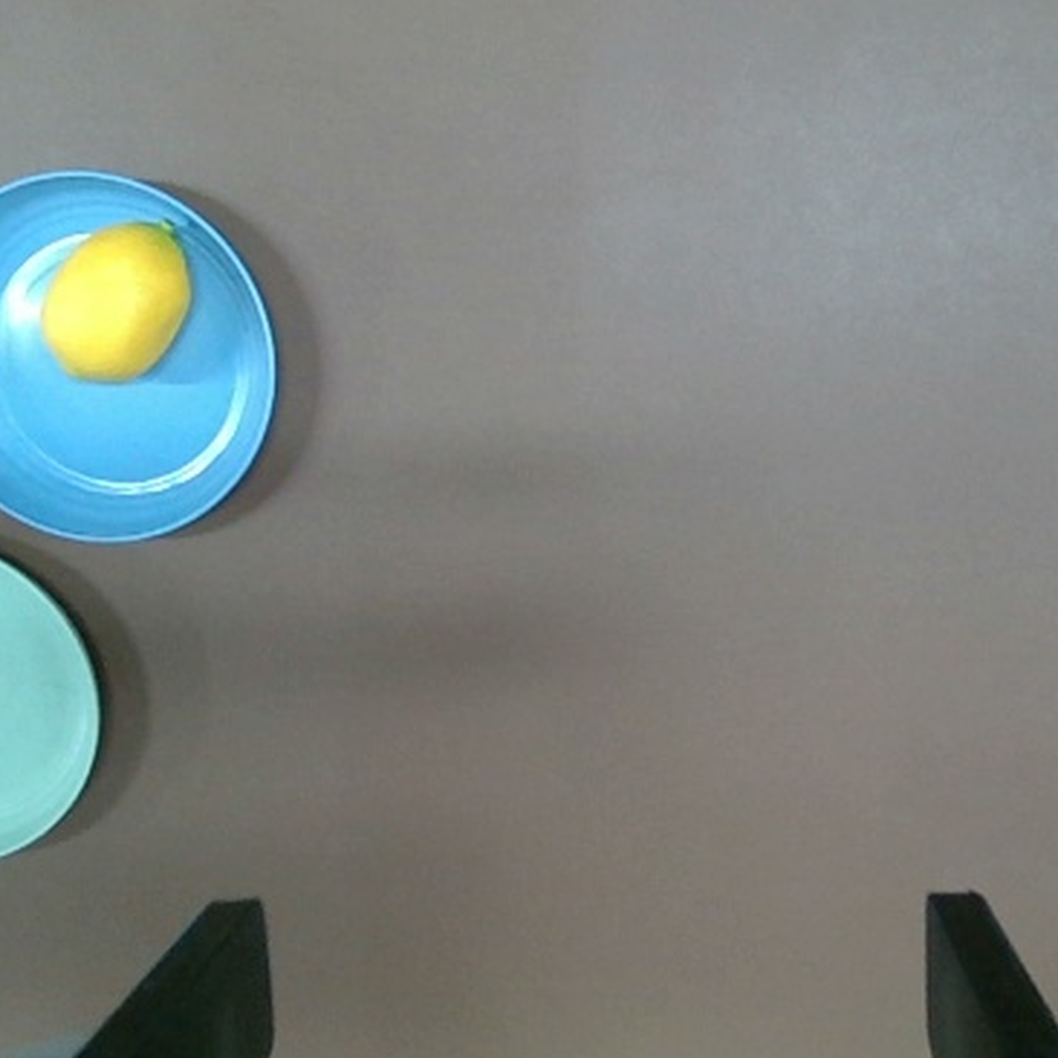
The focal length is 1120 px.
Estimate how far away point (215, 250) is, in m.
0.601
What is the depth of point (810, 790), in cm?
66.3
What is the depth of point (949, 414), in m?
0.622
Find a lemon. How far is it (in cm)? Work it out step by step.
Location: (119, 299)
Opposite edges: (115, 226), (115, 380)
Apparent size = 380 − 226 = 154 px
True size ≈ 7.9 cm
Depth = focal length × true size ÷ apparent size = 1120 × 7.9 ÷ 154 = 57.5 cm
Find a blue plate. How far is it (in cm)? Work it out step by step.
Location: (105, 463)
Opposite edges: (91, 171), (91, 539)
Apparent size = 539 − 171 = 368 px
True size ≈ 20.1 cm
Depth = focal length × true size ÷ apparent size = 1120 × 20.1 ÷ 368 = 61.2 cm
